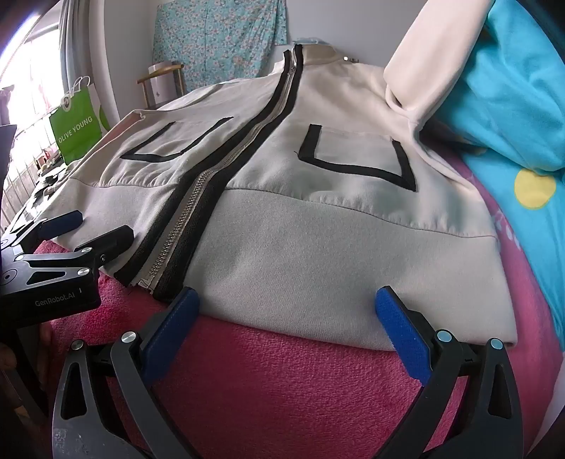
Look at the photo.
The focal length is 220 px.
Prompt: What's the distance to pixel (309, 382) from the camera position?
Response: ~8.3 centimeters

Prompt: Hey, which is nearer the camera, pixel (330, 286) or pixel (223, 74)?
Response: Pixel (330, 286)

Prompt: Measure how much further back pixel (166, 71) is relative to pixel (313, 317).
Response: ~101.0 centimeters

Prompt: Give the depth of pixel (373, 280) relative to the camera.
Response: ~11.2 centimeters

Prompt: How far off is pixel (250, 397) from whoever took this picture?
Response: ~7.7 centimeters

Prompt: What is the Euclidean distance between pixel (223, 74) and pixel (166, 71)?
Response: ~47.7 centimeters

